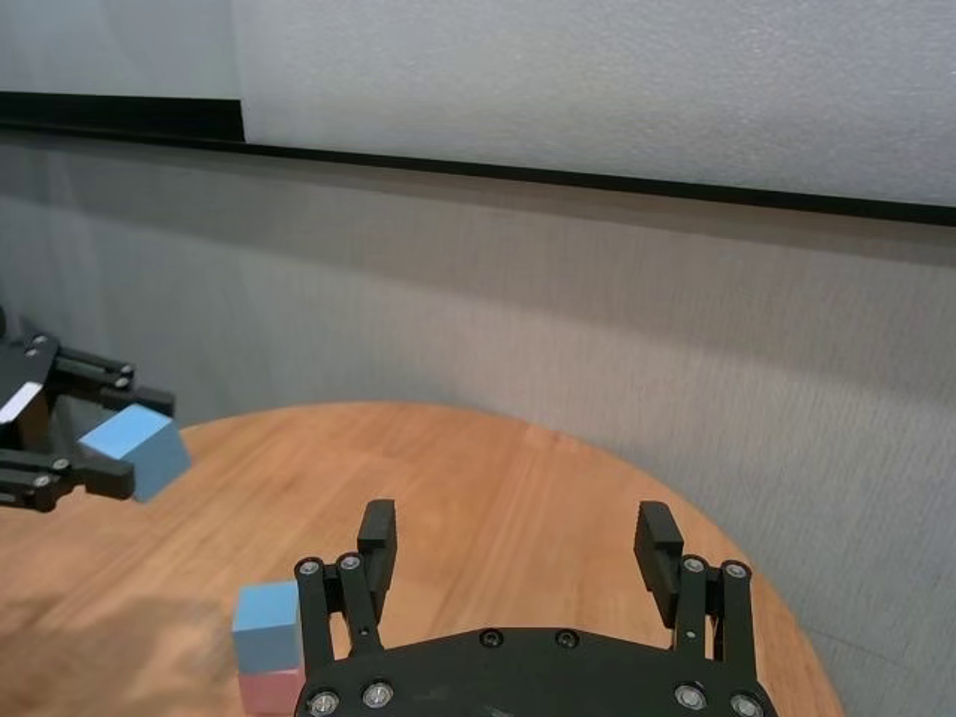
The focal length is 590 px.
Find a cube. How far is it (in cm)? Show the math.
Location: (141, 436)
Endpoints: (111, 416), (173, 479)
Size in pixels = √((173 - 111)² + (479 - 416)²) = 88 px
Real size ≈ 4.2 cm
Depth = focal length · real size / size in pixels = 590 · 4.2 / 88 = 28.2 cm
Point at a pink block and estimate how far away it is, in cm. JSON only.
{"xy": [271, 693], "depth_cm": 30.2}
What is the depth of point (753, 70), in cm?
38.6
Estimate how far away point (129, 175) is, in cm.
83.8
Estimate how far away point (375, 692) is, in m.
0.100
